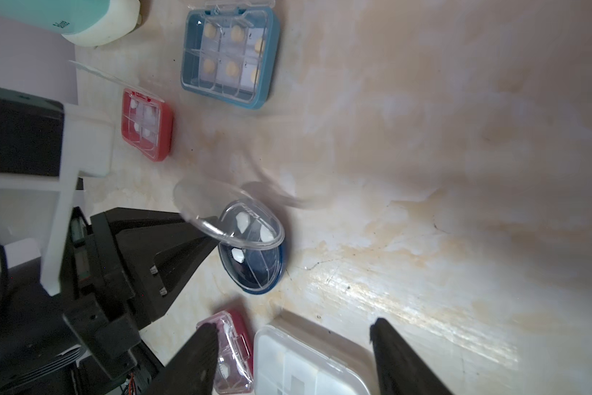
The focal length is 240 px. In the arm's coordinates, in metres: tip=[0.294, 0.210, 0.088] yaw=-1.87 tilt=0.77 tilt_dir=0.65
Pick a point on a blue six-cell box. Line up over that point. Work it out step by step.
Blue six-cell box: at (230, 58)
Going straight down, the gripper lands at: (374, 279)
Gap right in the picture: about -0.131 m
Gap up in the picture: about 0.163 m
Picture right, in the arm's axes = (cos(yaw), sin(yaw)) = (cos(-1.87), sin(-1.87)) = (-0.295, -0.956)
Picture up, in the arm's axes = (-sin(yaw), cos(yaw)) = (0.956, -0.295)
Move = gap right * picture right + gap up * picture up = -0.131 * (-0.295, -0.956) + 0.163 * (0.956, -0.295) = (0.194, 0.077) m
New position = tip + move = (0.294, 0.210) + (0.194, 0.077) = (0.488, 0.287) m
Distance to move = sqrt(0.194^2 + 0.077^2) = 0.209 m
Lined up before the move (within 0.02 m)? 0.209 >= 0.02, so no
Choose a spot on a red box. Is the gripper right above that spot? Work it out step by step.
Red box: at (147, 129)
Going straight down, the gripper lands at: (374, 279)
Gap right in the picture: about -0.295 m
Gap up in the picture: about 0.125 m
Picture right, in the arm's axes = (cos(yaw), sin(yaw)) = (cos(-1.87), sin(-1.87)) = (-0.295, -0.956)
Picture up, in the arm's axes = (-sin(yaw), cos(yaw)) = (0.956, -0.295)
Move = gap right * picture right + gap up * picture up = -0.295 * (-0.295, -0.956) + 0.125 * (0.956, -0.295) = (0.207, 0.245) m
New position = tip + move = (0.294, 0.210) + (0.207, 0.245) = (0.501, 0.455) m
Distance to move = sqrt(0.207^2 + 0.245^2) = 0.321 m
Lined up (within 0.02 m)? 0.321 >= 0.02, so no
